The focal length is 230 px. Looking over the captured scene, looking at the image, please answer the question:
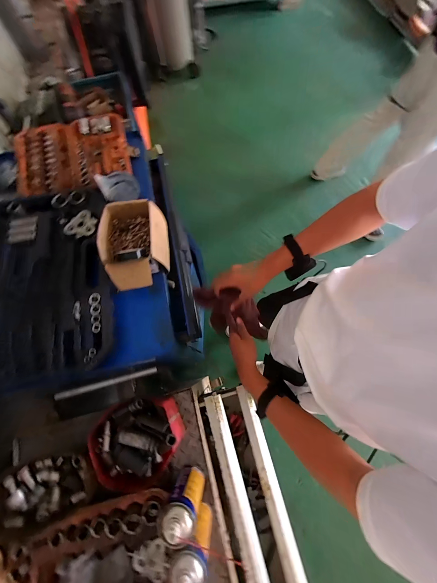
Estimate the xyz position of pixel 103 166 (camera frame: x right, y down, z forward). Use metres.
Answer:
(-0.337, -0.365, 0.658)

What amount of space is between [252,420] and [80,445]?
49.3 centimetres

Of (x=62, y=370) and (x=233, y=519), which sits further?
(x=233, y=519)

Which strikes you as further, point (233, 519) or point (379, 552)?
point (233, 519)

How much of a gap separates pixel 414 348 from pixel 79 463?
677mm

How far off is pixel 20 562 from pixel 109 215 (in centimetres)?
76.9

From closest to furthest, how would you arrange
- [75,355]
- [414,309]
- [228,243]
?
1. [414,309]
2. [75,355]
3. [228,243]

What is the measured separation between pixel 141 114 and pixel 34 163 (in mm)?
1471

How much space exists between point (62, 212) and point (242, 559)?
982 mm

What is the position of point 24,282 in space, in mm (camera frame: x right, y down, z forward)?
(-452, -20, 526)

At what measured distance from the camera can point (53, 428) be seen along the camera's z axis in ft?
1.913

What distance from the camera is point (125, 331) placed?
0.502m

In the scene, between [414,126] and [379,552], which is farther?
[414,126]

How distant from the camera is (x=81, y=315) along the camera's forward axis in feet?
1.624

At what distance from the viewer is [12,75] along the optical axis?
1225 mm

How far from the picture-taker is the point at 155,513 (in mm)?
502

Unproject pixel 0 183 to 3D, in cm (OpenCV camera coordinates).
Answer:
(-59.1, -29.3, 61.0)

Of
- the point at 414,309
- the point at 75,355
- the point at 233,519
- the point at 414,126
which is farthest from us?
the point at 414,126

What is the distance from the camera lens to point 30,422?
78.7cm

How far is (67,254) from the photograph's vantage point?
1.795 feet

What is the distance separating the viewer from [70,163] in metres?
0.657

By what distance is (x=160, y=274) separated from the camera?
1.845 feet

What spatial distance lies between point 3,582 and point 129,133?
3.739 feet
